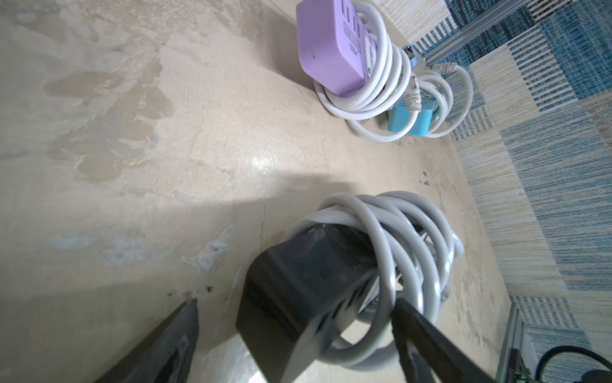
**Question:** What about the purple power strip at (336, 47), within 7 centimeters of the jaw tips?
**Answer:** no

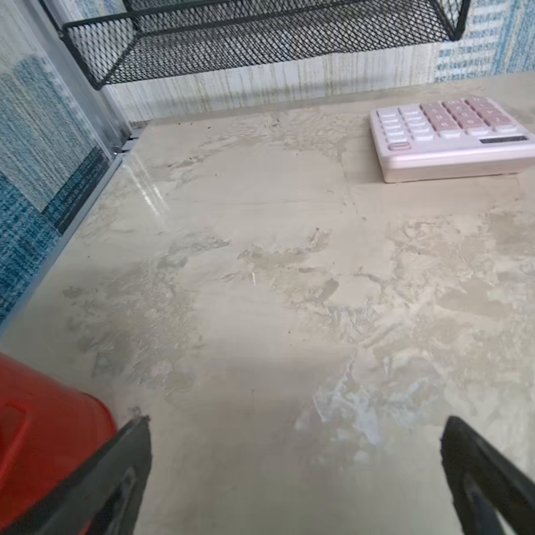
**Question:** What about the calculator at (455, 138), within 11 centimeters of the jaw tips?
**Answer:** no

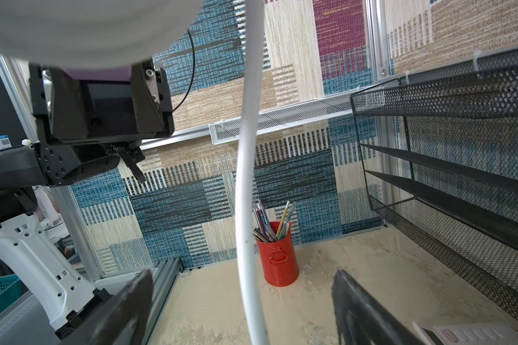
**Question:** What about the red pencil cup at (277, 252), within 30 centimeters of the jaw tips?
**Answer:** no

